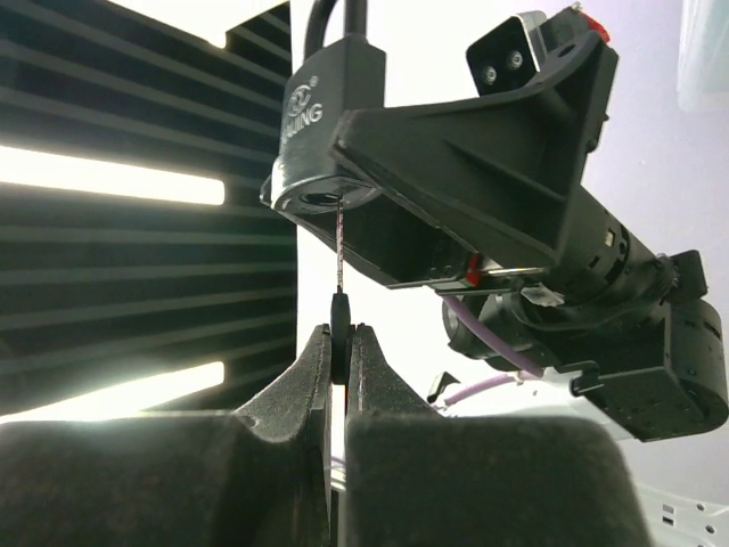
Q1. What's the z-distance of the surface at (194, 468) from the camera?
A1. 31 millimeters

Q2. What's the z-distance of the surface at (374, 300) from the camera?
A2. 850 millimeters

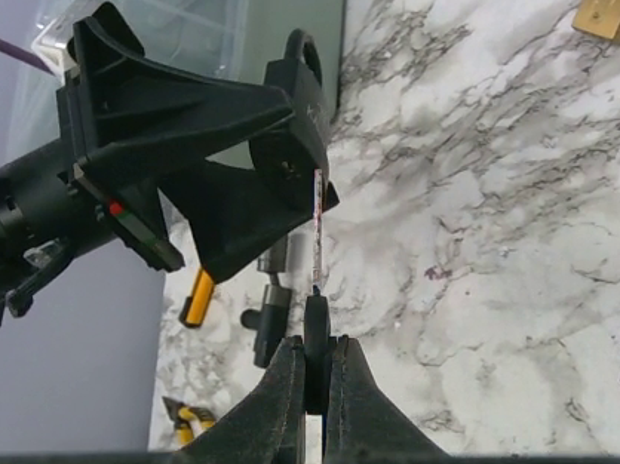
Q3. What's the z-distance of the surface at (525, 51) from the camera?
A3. 363 millimeters

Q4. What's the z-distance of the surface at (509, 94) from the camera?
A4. 367 millimeters

